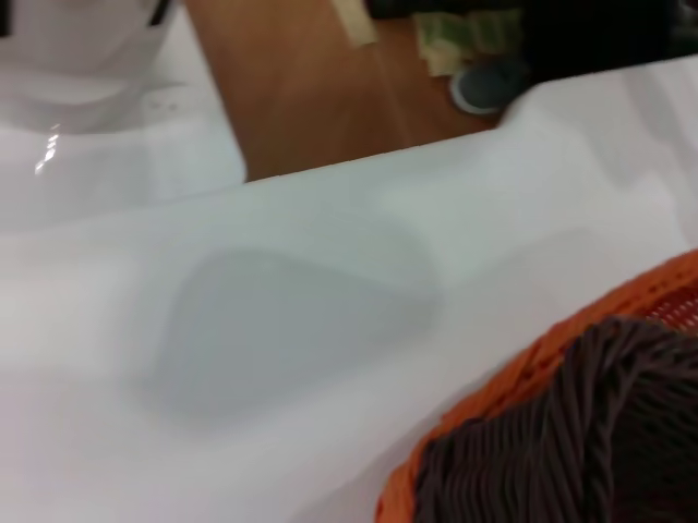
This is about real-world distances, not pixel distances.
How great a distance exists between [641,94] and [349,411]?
1.167ft

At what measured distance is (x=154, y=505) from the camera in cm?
28.0

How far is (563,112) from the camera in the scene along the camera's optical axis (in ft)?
1.534

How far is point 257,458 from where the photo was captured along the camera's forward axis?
0.305m

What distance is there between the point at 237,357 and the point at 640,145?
13.98 inches

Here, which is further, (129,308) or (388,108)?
(388,108)

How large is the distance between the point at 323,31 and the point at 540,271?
112.0cm

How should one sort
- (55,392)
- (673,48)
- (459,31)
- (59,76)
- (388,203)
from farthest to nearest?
(459,31)
(673,48)
(59,76)
(388,203)
(55,392)

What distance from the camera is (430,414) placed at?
0.355 m

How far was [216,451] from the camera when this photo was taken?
0.297 meters

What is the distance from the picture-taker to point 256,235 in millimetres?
331

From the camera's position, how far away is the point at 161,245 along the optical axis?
0.307 metres

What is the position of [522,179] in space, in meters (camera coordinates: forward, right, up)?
(0.432, 0.109, 0.055)

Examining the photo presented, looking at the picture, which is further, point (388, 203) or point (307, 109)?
point (307, 109)

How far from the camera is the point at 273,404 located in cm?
31.4

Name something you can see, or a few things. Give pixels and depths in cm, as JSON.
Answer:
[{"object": "wooden floor", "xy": [317, 88], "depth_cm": 135.3}]

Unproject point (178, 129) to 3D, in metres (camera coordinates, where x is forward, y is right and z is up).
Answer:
(0.902, -0.242, 0.183)

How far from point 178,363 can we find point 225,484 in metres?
0.058
